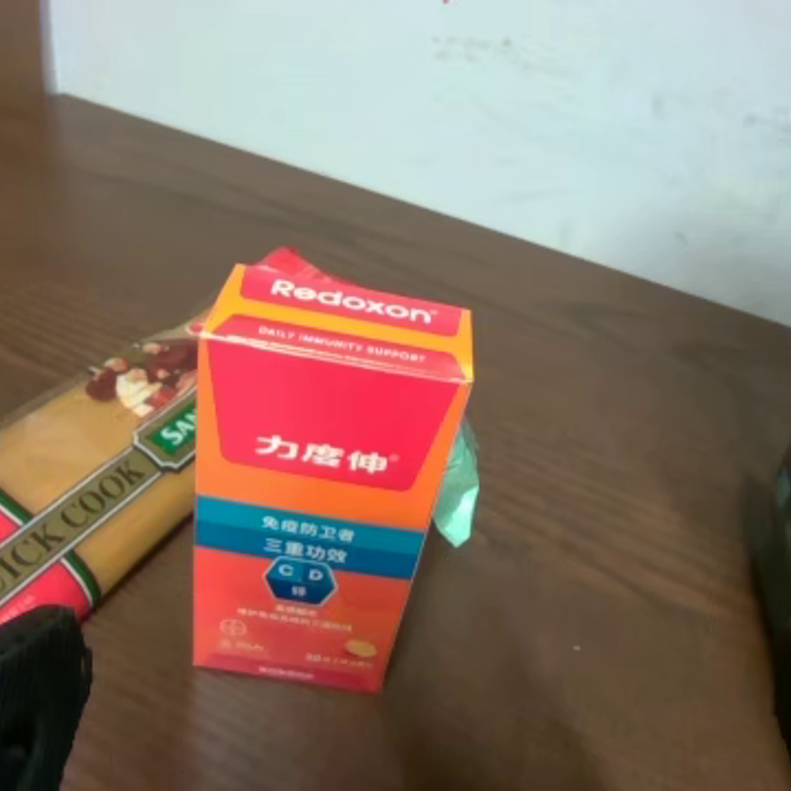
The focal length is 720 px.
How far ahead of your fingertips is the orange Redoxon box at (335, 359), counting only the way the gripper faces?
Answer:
~0.091 meters
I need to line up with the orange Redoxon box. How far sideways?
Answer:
left: 0.023 meters
